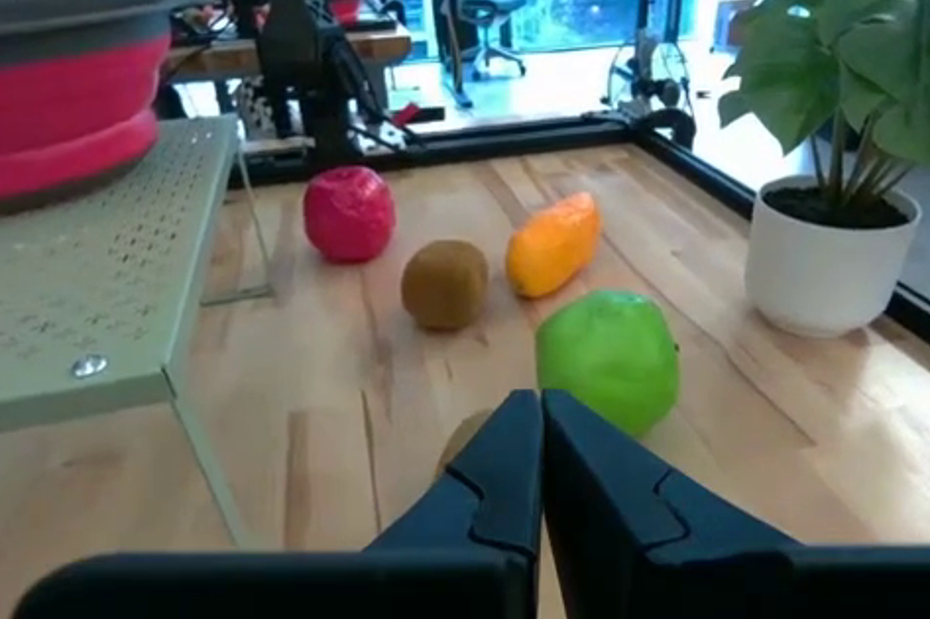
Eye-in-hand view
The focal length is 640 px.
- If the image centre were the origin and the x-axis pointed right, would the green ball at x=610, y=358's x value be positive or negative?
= positive
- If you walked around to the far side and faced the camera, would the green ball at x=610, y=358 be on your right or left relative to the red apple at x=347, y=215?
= left
